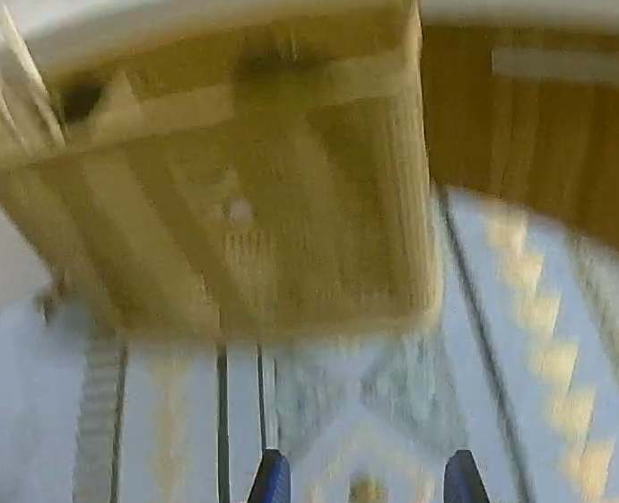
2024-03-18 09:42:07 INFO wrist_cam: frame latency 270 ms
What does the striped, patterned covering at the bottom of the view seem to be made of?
Woven or printed fabric
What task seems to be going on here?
The gripper seems to be moving near a tan striped container, perhaps to pick it up or move it, but the blur makes the exact task unclear.
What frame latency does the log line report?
270 ms
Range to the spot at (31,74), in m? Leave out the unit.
0.242
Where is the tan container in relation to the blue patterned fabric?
The tan container is on or just above the blue patterned fabric.
